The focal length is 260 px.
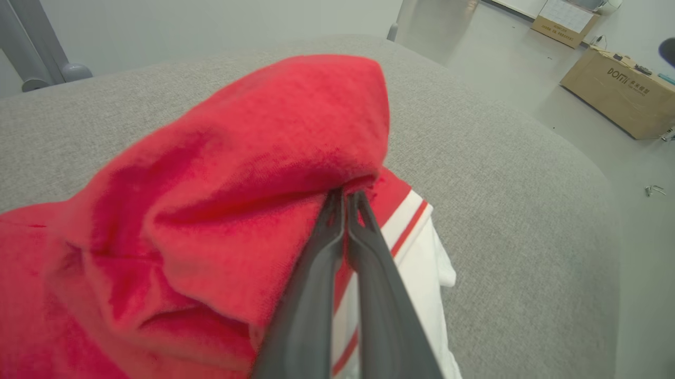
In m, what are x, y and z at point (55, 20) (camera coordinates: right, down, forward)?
(-0.441, -0.252, 0.374)

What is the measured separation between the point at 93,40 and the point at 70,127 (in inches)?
15.69

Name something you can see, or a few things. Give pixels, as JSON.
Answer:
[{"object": "garment", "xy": [238, 173]}, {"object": "cardboard box", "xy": [617, 89]}]

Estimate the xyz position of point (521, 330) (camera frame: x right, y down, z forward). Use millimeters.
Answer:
(115, 94, 157)

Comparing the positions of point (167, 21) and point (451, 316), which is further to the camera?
point (167, 21)

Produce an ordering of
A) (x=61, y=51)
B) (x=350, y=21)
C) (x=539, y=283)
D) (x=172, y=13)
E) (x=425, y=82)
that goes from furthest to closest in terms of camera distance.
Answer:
(x=350, y=21), (x=172, y=13), (x=61, y=51), (x=425, y=82), (x=539, y=283)

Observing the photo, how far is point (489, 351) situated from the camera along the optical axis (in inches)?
5.61

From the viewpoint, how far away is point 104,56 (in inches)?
17.69

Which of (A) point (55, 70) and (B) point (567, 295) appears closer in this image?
(B) point (567, 295)

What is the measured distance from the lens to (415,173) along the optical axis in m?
0.22

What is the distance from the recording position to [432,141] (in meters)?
0.26

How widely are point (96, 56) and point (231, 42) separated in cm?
26.4

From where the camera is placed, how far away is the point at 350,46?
1.370 ft

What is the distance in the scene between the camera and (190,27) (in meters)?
0.52

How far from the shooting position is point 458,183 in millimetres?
227

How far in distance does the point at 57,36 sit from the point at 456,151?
0.62 m

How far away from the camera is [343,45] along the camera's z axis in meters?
0.41

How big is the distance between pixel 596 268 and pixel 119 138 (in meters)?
0.39
